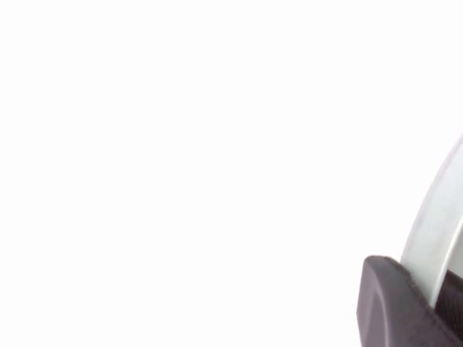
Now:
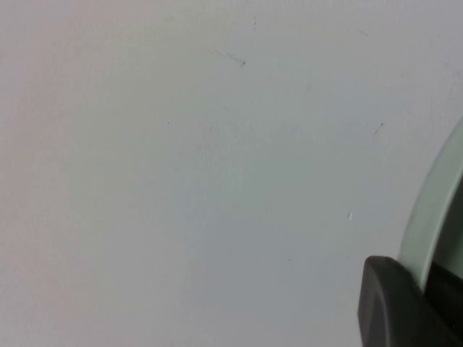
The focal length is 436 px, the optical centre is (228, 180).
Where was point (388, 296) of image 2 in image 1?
on the gripper
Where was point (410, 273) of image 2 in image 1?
on the gripper
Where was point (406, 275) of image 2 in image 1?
on the gripper
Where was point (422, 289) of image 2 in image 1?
on the gripper
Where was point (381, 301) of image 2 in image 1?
on the gripper
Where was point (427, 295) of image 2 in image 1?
on the gripper
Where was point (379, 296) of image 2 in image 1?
on the gripper
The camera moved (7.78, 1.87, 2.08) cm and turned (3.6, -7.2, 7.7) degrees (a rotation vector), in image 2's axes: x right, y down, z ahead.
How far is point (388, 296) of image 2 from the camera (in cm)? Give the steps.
Same point in image 1: it moves with the camera, so can't triangulate
Depth ≈ 9.0 cm
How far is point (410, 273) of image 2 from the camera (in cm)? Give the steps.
Same point in image 1: it moves with the camera, so can't triangulate
Depth ≈ 9.9 cm
